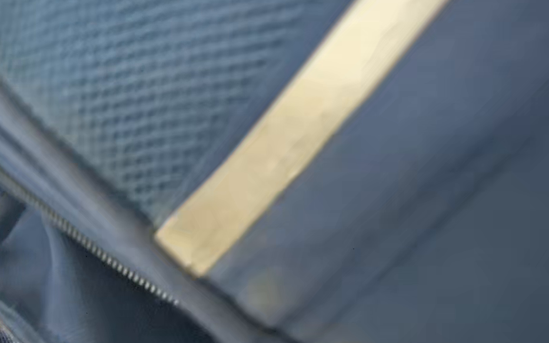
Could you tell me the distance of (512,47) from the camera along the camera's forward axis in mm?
63

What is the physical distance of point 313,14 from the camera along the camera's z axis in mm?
62

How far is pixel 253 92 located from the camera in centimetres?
6.2

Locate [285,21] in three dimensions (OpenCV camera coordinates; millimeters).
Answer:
(1, -19, 62)

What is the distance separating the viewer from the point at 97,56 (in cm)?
6.5

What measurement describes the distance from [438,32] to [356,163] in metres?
0.018

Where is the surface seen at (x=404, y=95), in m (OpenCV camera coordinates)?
(0.017, -0.009, 0.062)

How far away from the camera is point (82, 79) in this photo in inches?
2.55

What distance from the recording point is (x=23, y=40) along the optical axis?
68mm

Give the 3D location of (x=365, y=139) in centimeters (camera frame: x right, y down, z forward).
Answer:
(1.2, -0.4, 6.3)

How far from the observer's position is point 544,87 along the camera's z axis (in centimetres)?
6.4

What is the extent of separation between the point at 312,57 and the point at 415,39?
1.3 cm

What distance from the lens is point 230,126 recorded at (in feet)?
0.205

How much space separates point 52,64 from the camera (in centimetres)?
6.6
